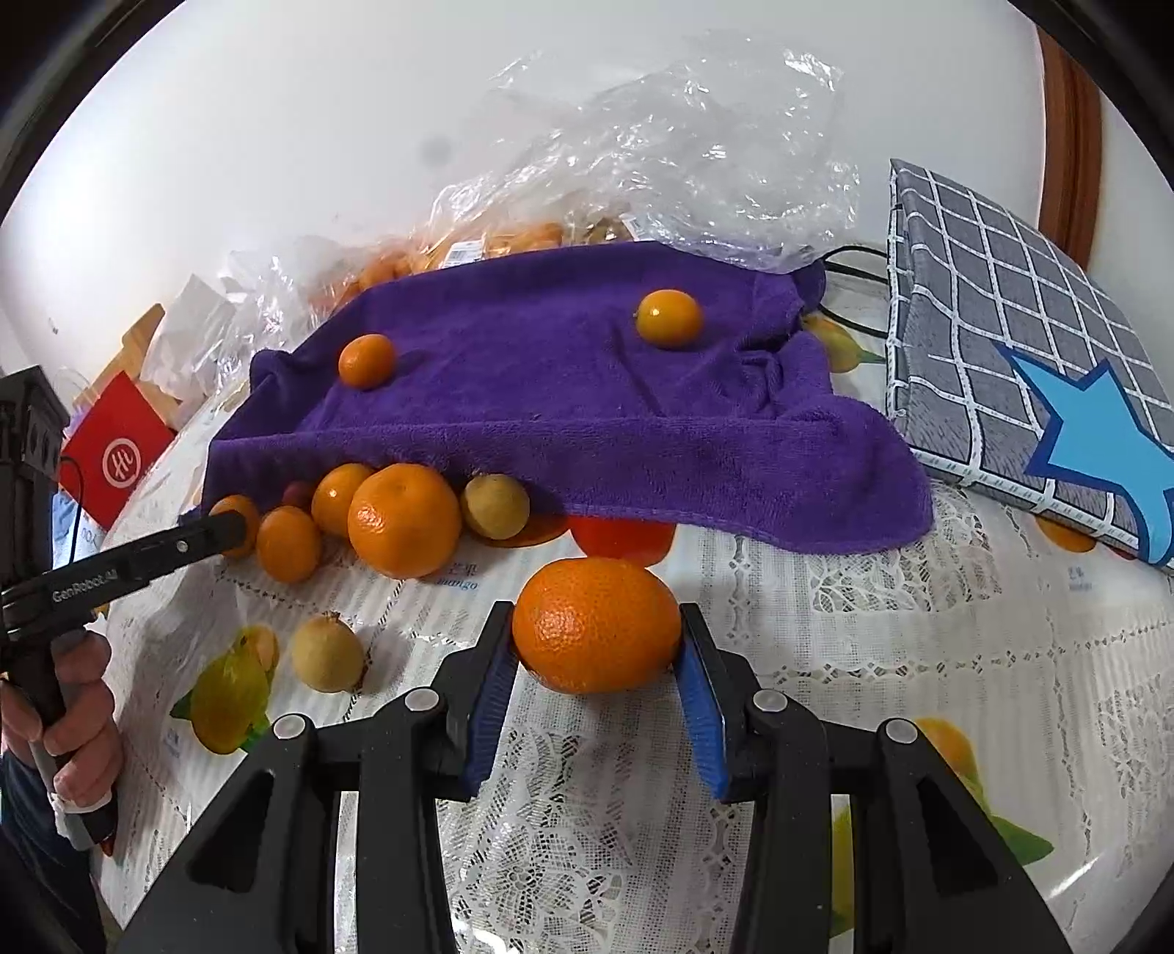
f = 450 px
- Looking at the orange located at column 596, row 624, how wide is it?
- 3.9 centimeters
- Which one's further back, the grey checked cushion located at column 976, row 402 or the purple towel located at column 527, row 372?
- The purple towel
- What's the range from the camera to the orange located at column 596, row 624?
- 9.6 centimeters
